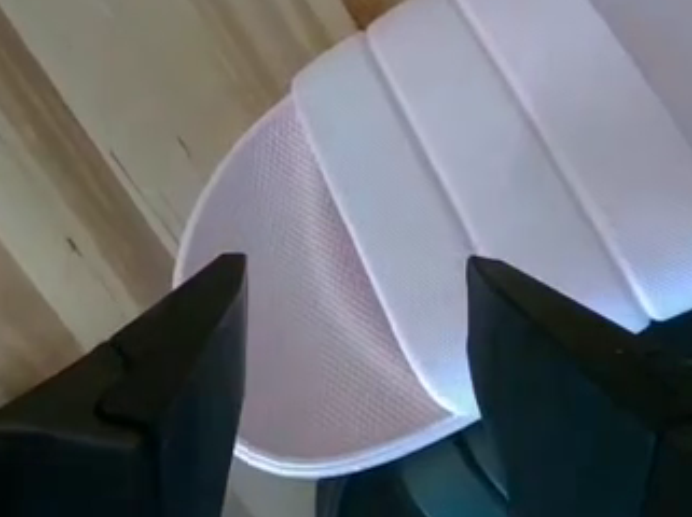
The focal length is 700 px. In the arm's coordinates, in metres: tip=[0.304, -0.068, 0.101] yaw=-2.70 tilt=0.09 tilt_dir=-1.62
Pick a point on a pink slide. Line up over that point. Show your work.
Pink slide: pixel (557, 145)
Going straight down, the gripper lands at: (338, 186)
Offset right in the image ≈ 0.044 m
Offset up in the image ≈ 0.015 m
Image right, in the arm's axes = (cos(yaw), sin(yaw)) = (cos(-2.70), sin(-2.70)) = (-0.904, -0.427)
Image up, in the arm's axes = (-sin(yaw), cos(yaw)) = (0.427, -0.904)
Move = offset right × image right + offset up × image up = 0.044 × (-0.904, -0.427) + 0.015 × (0.427, -0.904) = (-0.033, -0.032) m
New position = tip + move = (0.304, -0.068) + (-0.033, -0.032) = (0.271, -0.100) m
Distance to move = √((-0.033)² + (-0.032)²) = 0.046 m
Lined up already (within 0.02 m)? 0.046 ≥ 0.02, so no
